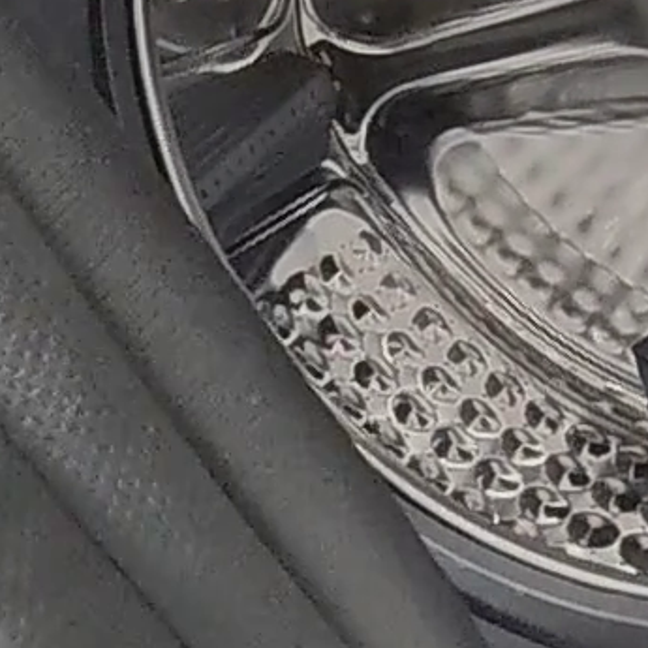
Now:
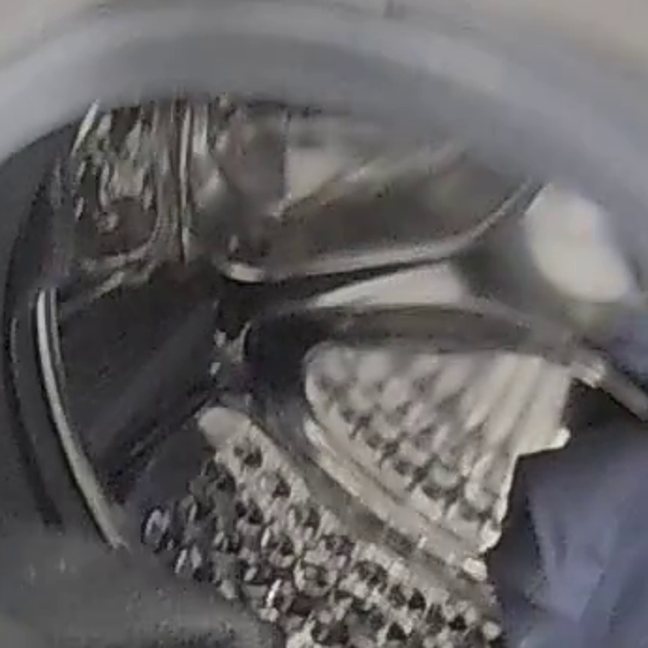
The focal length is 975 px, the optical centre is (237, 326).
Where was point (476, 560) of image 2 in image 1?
[626, 375]
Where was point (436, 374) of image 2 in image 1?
[580, 166]
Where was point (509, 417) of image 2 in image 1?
out of view
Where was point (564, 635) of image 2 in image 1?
out of view
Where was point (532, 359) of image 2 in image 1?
out of view
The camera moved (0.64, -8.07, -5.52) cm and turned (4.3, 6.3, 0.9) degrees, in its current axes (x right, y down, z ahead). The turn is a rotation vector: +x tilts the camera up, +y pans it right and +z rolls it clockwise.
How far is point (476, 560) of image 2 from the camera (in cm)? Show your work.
In image 1: (626, 375)
Lens distortion: too large to triangulate
Depth ≈ 54.3 cm
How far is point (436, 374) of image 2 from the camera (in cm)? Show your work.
In image 1: (580, 166)
Lens distortion: too large to triangulate
Depth ≈ 54.2 cm
